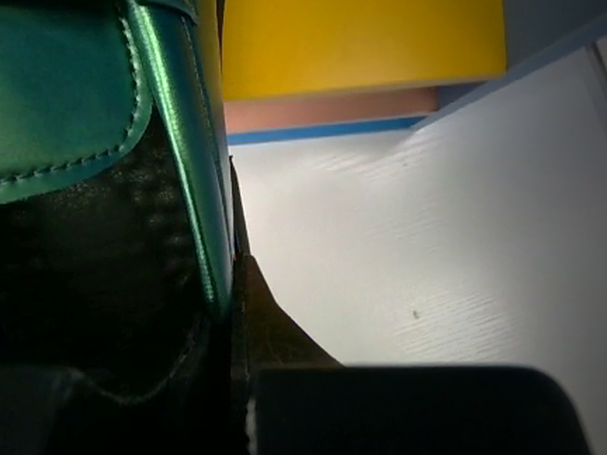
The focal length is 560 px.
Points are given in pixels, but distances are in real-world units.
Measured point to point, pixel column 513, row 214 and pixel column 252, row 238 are 22.1 cm apart.
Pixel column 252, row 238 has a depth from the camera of 49.1 cm.
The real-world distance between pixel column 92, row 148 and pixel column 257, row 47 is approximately 14.0 cm.
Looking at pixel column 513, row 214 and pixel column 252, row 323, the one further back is pixel column 513, row 214.
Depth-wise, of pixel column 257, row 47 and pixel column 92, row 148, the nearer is pixel column 92, row 148.
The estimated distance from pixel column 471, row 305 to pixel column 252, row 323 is 42.3 cm.
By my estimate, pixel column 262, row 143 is 48.4 cm from the camera.
